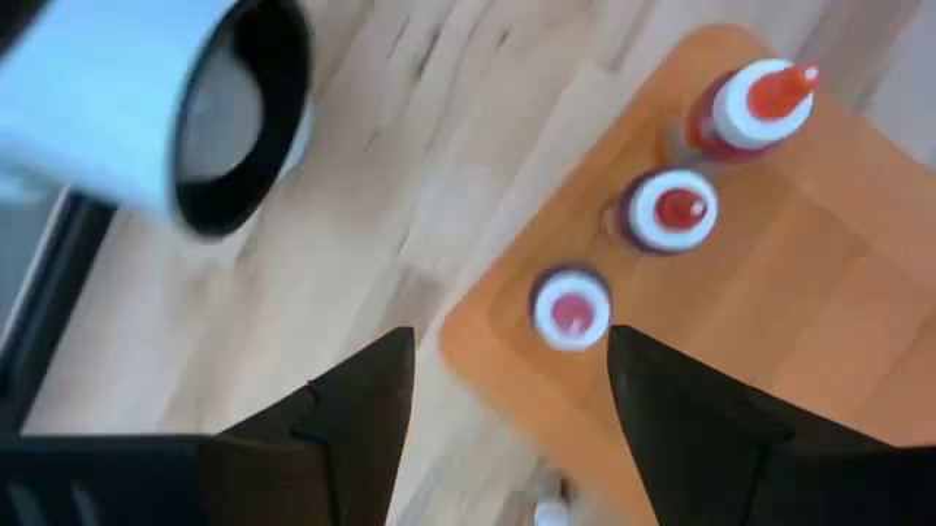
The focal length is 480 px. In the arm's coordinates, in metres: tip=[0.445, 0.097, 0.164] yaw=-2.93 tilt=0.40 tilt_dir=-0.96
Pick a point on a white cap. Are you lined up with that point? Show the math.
White cap: at (574, 300)
Where the gripper would land: (528, 322)
Error right in the picture ≈ 0.016 m
Error up in the picture ≈ 0.009 m
Picture right, in the arm's axes = (cos(yaw), sin(yaw)) = (cos(-2.93), sin(-2.93)) = (-0.978, -0.210)
Picture up, in the arm's axes = (-sin(yaw), cos(yaw)) = (0.210, -0.978)
Move = error right · picture right + error up · picture up = 0.016 · (-0.978, -0.210) + 0.009 · (0.210, -0.978) = (-0.014, -0.012) m
Target = tip + move = (0.445, 0.097) + (-0.014, -0.012) = (0.431, 0.085) m
Length of the move = √((-0.014)² + (-0.012)²) = 0.018 m
Lined up (within 0.02 m)? 0.018 < 0.02, so yes
